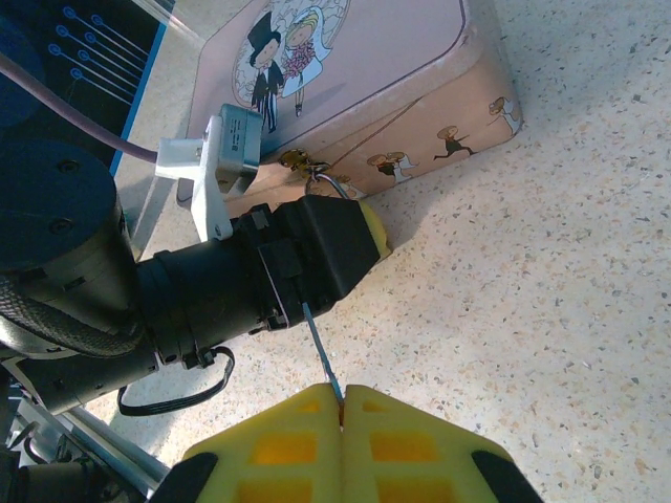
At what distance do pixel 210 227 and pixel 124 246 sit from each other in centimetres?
7.5

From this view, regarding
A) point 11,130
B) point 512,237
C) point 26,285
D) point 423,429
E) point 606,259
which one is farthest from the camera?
point 11,130

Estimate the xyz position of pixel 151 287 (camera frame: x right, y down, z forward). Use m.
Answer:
(-0.086, 0.015, 0.190)

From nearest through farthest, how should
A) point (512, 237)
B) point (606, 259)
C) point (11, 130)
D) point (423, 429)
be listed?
point (423, 429)
point (606, 259)
point (512, 237)
point (11, 130)

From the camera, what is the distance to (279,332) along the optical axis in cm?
32.8

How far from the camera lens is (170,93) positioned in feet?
2.104

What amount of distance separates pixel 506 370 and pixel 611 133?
13.8 cm

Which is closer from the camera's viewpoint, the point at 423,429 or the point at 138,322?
the point at 423,429

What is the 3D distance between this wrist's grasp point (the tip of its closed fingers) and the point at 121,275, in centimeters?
10.0

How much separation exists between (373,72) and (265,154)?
8.4 cm

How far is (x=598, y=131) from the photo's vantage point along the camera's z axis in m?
0.221

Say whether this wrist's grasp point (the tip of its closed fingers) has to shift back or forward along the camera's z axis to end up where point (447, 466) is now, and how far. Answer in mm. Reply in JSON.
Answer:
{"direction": "back", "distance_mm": 33}

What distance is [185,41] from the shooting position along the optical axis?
673 millimetres

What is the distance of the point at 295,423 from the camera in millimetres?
74

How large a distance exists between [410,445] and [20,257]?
0.386 feet

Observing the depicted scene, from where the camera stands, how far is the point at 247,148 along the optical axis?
0.235 m

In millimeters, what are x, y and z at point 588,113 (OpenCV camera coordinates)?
(141, -79, 227)

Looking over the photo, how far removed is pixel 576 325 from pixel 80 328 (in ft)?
0.706

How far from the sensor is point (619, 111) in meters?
0.218

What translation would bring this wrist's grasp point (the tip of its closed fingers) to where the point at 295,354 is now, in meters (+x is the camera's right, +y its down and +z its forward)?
(-0.033, 0.040, 0.218)

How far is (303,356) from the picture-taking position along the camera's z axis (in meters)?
0.305

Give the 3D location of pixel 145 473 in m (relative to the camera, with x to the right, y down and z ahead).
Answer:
(-0.183, 0.208, 0.388)

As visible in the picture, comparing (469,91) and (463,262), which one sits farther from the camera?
(463,262)

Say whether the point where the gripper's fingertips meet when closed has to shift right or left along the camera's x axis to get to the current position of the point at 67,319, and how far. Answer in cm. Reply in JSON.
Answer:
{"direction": "left", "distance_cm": 9.0}

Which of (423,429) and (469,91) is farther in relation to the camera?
(469,91)

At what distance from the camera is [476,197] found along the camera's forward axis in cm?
25.6

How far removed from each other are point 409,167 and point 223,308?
15.5 cm
